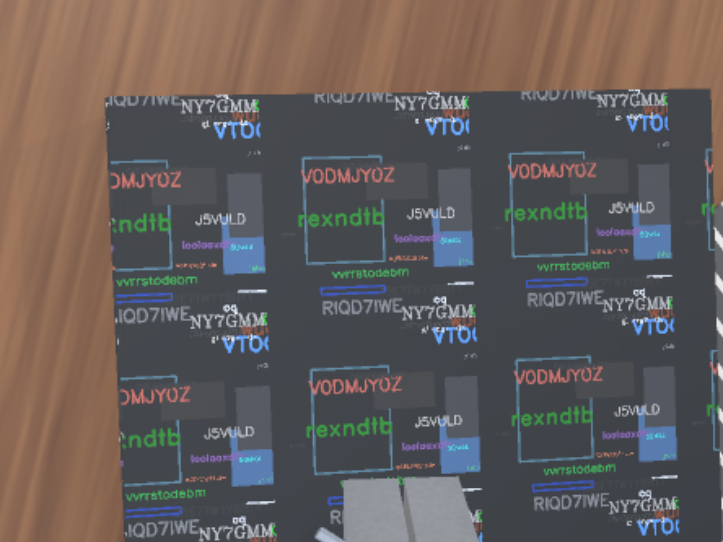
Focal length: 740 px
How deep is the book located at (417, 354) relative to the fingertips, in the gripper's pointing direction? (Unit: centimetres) About 10.0 centimetres, forward only.
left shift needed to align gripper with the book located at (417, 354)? no
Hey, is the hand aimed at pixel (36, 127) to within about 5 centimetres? no
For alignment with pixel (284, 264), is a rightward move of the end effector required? no
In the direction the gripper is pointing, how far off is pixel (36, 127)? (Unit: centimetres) Estimated 13.2 centimetres.
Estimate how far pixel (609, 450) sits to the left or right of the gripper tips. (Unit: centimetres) Best guess: 7.2 centimetres to the right.
